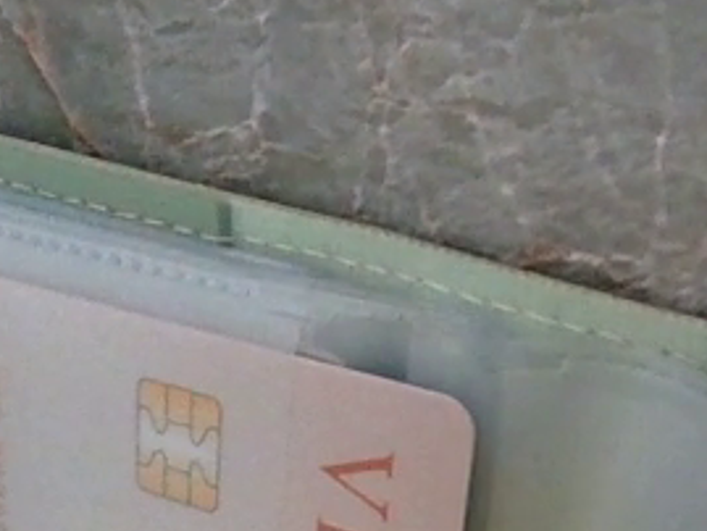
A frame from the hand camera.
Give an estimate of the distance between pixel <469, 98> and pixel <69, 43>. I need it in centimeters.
The real-world distance between pixel <469, 98> and pixel <69, 43> is approximately 4.2 cm.

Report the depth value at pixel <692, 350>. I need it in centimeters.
The camera is separated from pixel <692, 350> by 7.5 cm.

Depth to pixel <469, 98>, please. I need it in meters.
The distance from the camera to pixel <469, 98> is 0.082 m.

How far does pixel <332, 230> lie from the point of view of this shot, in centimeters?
Pixel <332, 230> sits 8.9 cm from the camera.

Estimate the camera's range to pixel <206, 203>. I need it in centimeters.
Pixel <206, 203> appears at a camera distance of 9.6 cm.

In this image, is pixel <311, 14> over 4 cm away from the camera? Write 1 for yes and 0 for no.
1

